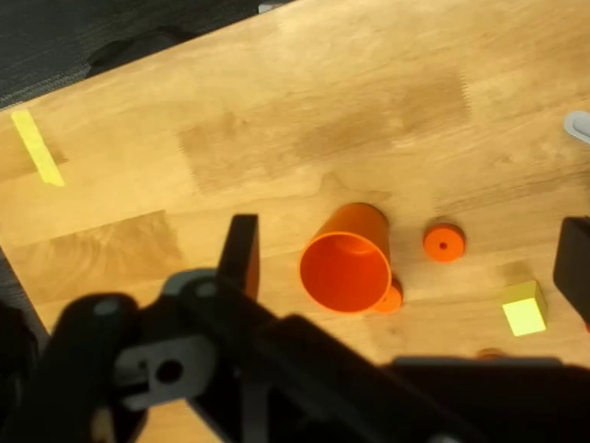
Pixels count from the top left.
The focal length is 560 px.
The actual distance between the cup located at (x=358, y=229) and the yellow block located at (x=523, y=309) is close to 0.169 m.
The real width of the yellow block is roughly 0.036 m.
The photo places the yellow block at a depth of 0.487 m.
